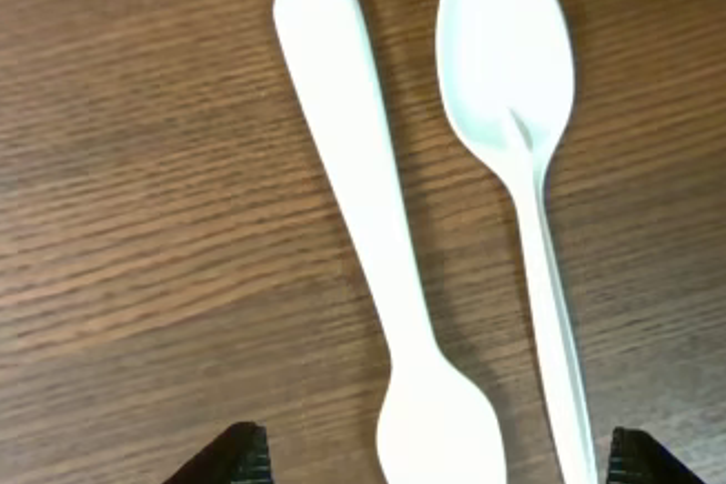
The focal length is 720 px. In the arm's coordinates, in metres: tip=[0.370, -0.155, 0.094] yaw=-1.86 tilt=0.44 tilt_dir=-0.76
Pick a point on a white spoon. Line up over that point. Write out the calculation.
White spoon: pixel (436, 434)
Going straight down, the gripper lands at: (358, 305)
Error right in the image ≈ 0.021 m
Error up in the image ≈ -0.035 m
Image right, in the arm's axes = (cos(yaw), sin(yaw)) = (cos(-1.86), sin(-1.86)) = (-0.285, -0.958)
Image up, in the arm's axes = (-sin(yaw), cos(yaw)) = (0.958, -0.285)
Move = error right × image right + error up × image up = 0.021 × (-0.285, -0.958) + (-0.035) × (0.958, -0.285) = (-0.040, -0.010) m
Goal = tip + move = (0.370, -0.155) + (-0.040, -0.010) = (0.330, -0.165) m
Distance to move = √((-0.040)² + (-0.010)²) = 0.041 m
Lined up before moving (within 0.02 m)? 0.041 ≥ 0.02, so no
